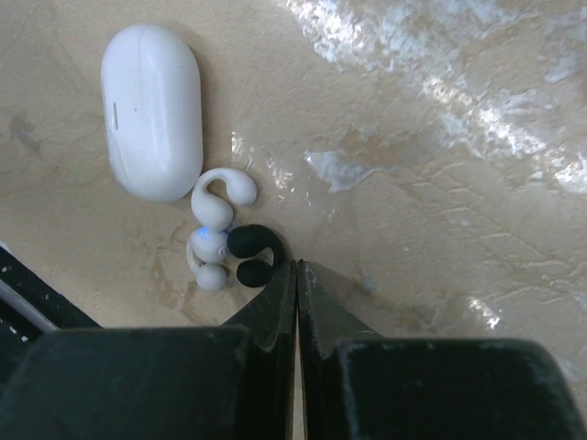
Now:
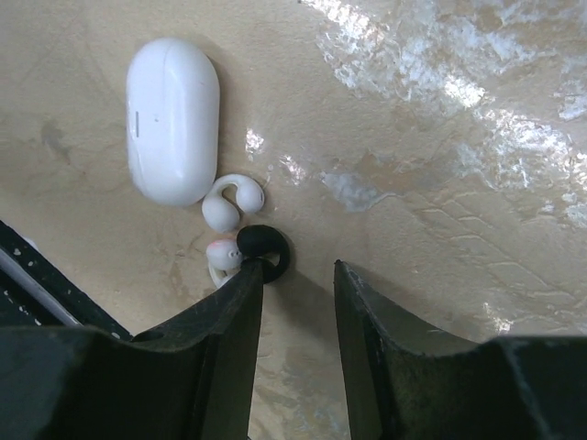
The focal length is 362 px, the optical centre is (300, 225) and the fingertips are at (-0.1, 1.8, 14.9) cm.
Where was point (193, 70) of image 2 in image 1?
[170, 53]
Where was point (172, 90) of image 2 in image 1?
[150, 76]
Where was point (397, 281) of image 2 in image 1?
[387, 261]
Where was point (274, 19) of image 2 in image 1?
out of view
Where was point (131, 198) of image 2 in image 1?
[108, 190]
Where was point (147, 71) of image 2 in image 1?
[122, 58]
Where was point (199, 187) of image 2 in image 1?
[186, 179]
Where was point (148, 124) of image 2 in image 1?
[127, 115]
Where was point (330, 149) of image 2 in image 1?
[313, 127]
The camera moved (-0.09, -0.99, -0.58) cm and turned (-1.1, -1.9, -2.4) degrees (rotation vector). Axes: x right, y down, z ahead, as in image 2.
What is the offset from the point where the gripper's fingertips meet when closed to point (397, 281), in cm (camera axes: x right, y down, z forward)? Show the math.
Match in image 1: (387, 261)
Lens distortion: small
Without the rotation = (387, 261) rotated by (1.1, 1.9, 2.4) degrees = (398, 258)
Parallax in y = 258 − 281 = -23 px
Pixels from centre = 258 − 225 = 33 px
Depth = (focal length × move down − pixels from centre × move ahead) ÷ parallax = (362 × (-0.99) − 33 × (-0.58)) ÷ (-23) = (-358.38 − (-19.14)) ÷ (-23) = -339.24 ÷ (-23) = 14.7 cm
Right of the camera = (x − centre x) × depth ÷ focal length = (397 − 300) × 14.7 ÷ 362 = 3.9 cm
Down from the camera = (y − centre y) × depth ÷ focal length = (281 − 225) × 14.7 ÷ 362 = 2.3 cm
From the fingertips = (right, down, depth) − fingertips = (3.9, 2.3, 14.7) − (-0.1, 1.8, 14.9) = (4.0, 0.5, -0.2) cm
Between the fingers? maybe
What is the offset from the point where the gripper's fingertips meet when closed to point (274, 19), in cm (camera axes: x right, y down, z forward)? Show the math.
Match in image 1: out of view, so can't triangulate
Depth by eye ≈ 13.9 cm
Right of the camera = (x − centre x) × depth ÷ focal length = (274 − 300) × 13.9 ÷ 362 = -1.0 cm
Down from the camera = (y − centre y) × depth ÷ focal length = (19 − 225) × 13.9 ÷ 362 = -7.9 cm
From the fingertips = (right, down, depth) − fingertips = (-1.0, -7.9, 13.9) − (-0.1, 1.8, 14.9) = (-0.9, -9.7, -1.0) cm
Between the fingers? no
